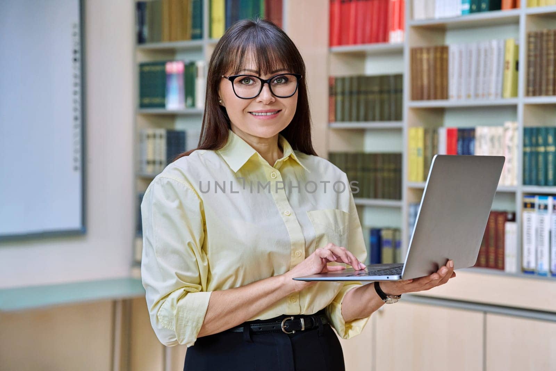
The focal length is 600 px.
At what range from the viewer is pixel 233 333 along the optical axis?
1285mm

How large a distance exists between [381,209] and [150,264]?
2360mm

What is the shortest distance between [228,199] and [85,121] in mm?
2280

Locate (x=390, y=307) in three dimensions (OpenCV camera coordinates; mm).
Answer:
(561, 607, 2984)

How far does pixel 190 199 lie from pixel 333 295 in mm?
409

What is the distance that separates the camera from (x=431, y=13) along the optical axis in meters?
2.96

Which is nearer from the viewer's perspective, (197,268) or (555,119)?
(197,268)

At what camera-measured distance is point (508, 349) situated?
2.67m

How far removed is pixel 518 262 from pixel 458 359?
53 cm

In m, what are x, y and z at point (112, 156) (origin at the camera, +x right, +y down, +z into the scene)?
(-0.98, -0.17, 3.54)

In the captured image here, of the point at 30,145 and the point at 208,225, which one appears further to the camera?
the point at 30,145

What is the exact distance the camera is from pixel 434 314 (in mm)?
2865

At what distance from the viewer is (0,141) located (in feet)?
9.77

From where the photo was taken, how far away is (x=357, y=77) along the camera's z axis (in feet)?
10.7

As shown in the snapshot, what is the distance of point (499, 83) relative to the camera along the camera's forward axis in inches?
110

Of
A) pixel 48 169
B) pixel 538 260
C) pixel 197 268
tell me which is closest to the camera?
pixel 197 268

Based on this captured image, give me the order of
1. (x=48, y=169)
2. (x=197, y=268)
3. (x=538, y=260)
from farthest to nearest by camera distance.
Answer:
(x=48, y=169)
(x=538, y=260)
(x=197, y=268)

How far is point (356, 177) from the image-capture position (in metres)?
3.28

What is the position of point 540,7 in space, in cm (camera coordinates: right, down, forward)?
(116, -78, 263)

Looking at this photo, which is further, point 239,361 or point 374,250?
point 374,250

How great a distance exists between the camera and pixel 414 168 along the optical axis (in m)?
3.03

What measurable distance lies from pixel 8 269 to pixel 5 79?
3.15 feet

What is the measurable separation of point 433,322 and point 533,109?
3.63 ft
